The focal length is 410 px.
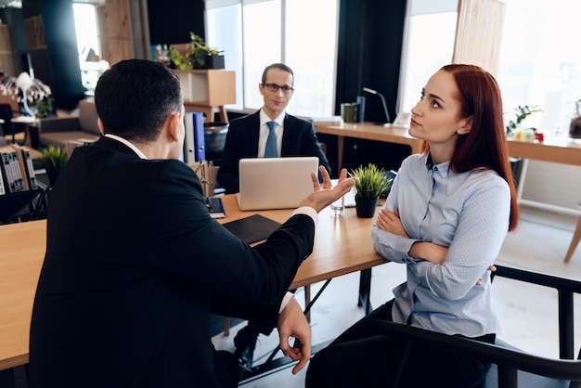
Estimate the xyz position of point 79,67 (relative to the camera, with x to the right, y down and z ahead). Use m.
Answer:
(-4.19, -2.52, 8.23)

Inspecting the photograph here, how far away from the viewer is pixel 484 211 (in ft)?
3.96

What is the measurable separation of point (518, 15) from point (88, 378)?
4778mm

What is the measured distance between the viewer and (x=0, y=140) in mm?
5496

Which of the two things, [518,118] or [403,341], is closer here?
[403,341]

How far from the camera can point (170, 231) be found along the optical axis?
2.59ft

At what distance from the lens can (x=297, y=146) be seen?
262 centimetres

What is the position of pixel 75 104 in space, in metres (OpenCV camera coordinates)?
(-4.33, -1.80, 8.35)

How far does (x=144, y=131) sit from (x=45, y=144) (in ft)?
20.8

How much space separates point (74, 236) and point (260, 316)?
65 cm

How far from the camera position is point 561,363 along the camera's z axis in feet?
3.03

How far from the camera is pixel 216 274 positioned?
2.80ft

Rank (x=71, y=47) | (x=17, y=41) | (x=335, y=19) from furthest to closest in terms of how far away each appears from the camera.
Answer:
(x=17, y=41)
(x=71, y=47)
(x=335, y=19)

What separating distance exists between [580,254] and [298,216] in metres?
3.18

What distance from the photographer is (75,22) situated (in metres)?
8.25

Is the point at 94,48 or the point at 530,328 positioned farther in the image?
the point at 94,48

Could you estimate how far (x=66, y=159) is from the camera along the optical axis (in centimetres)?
253

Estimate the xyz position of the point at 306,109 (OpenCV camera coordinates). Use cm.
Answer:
(23, -117, 579)

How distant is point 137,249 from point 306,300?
1.75m

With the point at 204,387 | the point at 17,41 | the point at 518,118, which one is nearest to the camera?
the point at 204,387

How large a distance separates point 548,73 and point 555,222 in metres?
1.48

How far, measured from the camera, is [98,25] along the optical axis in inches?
360

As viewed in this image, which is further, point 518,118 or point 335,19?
point 335,19
